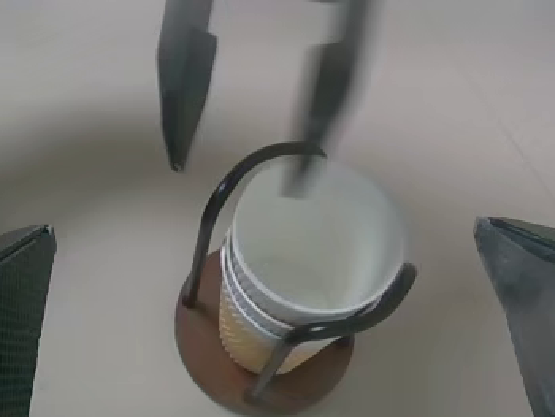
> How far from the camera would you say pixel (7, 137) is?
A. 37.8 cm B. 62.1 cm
A.
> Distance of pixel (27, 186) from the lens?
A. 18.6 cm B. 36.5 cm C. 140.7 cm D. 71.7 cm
B.
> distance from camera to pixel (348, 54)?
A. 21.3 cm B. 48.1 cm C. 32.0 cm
A.
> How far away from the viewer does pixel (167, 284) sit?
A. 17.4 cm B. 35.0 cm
B.
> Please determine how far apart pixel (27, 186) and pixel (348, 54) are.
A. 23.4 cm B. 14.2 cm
A.
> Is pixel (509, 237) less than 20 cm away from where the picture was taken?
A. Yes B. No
A.
